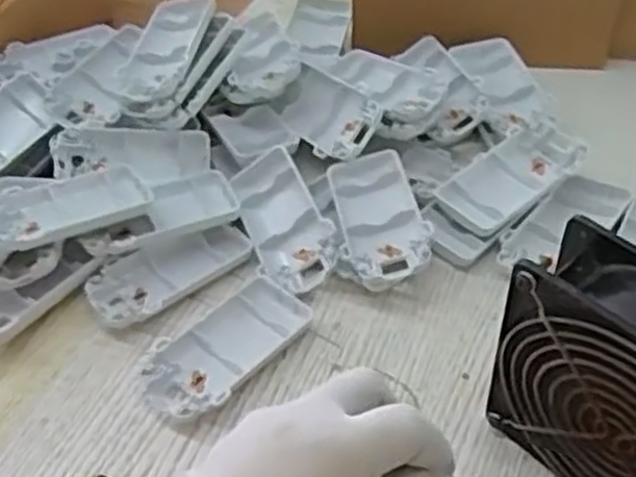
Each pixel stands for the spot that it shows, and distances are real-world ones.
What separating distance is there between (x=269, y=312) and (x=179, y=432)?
8.3cm

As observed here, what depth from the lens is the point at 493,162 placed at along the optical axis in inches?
19.65

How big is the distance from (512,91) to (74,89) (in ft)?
0.969

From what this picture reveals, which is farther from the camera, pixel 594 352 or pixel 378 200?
pixel 378 200

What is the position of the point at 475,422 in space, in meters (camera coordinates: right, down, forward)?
(0.078, 0.092, 0.404)

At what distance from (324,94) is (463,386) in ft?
0.719

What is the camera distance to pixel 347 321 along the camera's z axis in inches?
17.80

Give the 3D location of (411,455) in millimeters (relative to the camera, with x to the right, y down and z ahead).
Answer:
(37, 85, 316)

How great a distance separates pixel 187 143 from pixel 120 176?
5.2cm

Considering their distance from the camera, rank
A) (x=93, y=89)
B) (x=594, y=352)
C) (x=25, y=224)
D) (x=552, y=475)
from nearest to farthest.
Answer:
(x=594, y=352) < (x=552, y=475) < (x=25, y=224) < (x=93, y=89)

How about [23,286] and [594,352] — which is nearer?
[594,352]

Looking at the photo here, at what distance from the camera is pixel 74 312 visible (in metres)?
0.464

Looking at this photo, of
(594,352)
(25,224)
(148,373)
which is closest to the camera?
(594,352)

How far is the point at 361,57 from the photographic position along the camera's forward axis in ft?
1.872

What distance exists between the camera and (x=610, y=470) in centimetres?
34.1

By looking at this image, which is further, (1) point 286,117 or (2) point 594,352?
(1) point 286,117

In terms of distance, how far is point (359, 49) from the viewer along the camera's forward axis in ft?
1.967

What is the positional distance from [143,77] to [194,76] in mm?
34

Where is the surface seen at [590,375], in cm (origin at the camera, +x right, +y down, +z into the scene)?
(10.7, 5.4, 31.8)

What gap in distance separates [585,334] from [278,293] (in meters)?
0.193

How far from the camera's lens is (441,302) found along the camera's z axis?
0.460 meters

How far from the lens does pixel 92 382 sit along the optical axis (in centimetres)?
43.6

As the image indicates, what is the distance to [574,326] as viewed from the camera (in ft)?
1.025
